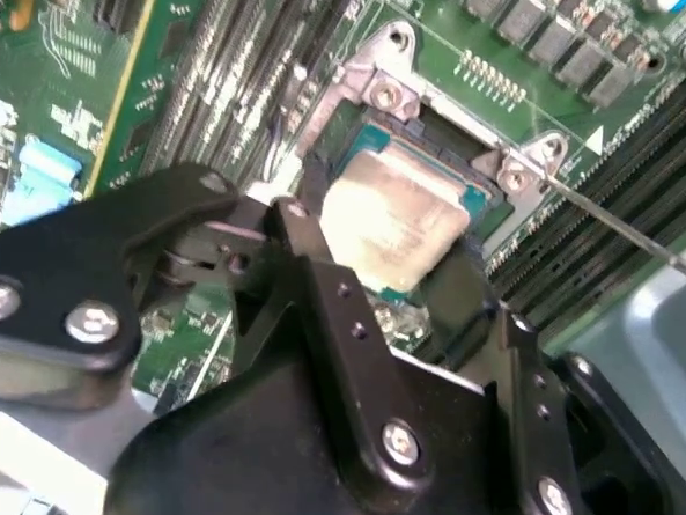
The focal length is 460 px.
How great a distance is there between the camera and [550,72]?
0.123m

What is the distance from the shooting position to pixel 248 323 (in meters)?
0.105

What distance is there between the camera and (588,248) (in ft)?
0.499

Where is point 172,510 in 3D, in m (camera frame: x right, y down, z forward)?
(-0.018, 0.027, 0.049)

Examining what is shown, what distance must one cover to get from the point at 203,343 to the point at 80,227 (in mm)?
130

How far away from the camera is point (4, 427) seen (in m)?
0.056

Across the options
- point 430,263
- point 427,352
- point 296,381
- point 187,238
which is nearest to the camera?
point 296,381

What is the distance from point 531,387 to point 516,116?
7.9 centimetres

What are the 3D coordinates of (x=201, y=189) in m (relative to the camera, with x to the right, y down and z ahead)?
(-0.030, -0.015, 0.100)

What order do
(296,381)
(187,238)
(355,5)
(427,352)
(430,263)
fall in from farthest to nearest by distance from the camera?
(427,352)
(430,263)
(355,5)
(187,238)
(296,381)

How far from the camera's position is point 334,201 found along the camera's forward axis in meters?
0.141

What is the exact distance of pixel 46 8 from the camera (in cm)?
12.5

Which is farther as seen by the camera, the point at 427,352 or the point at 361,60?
the point at 427,352

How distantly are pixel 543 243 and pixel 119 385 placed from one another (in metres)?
0.135

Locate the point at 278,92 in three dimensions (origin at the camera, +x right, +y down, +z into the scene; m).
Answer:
(-0.019, -0.047, 0.131)

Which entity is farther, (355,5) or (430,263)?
(430,263)

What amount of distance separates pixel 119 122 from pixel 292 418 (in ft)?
0.279

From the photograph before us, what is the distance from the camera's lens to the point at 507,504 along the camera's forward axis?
65 mm

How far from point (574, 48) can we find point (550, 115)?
0.063 ft

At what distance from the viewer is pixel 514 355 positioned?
0.096m

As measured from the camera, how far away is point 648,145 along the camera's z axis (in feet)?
0.428

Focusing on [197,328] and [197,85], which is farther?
[197,328]

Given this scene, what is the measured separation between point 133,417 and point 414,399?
4.0 cm
